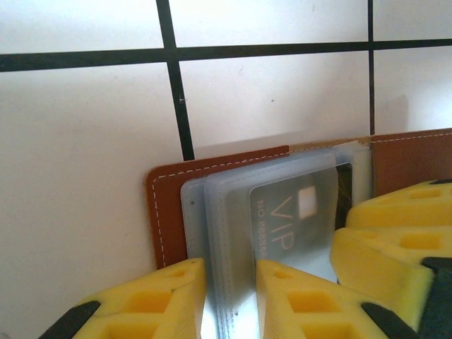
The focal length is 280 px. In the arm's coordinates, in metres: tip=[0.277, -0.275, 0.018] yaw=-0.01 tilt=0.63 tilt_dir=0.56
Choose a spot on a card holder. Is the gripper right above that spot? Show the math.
Card holder: at (164, 212)
Spot straight below the gripper: (228, 272)
Offset right in the image ≈ -0.019 m
Offset up in the image ≈ 0.022 m
Image right, in the arm's axes = (cos(yaw), sin(yaw)) = (cos(-0.01), sin(-0.01)) = (1.000, -0.010)
Image up, in the arm's axes = (-sin(yaw), cos(yaw)) = (0.010, 1.000)
Move = offset right × image right + offset up × image up = -0.019 × (1.000, -0.010) + 0.022 × (0.010, 1.000) = (-0.019, 0.022) m
Target = tip + move = (0.277, -0.275) + (-0.019, 0.022) = (0.258, -0.253) m
Distance to move = √((-0.019)² + 0.022²) = 0.029 m
Lined up (within 0.02 m)? 0.029 ≥ 0.02, so no
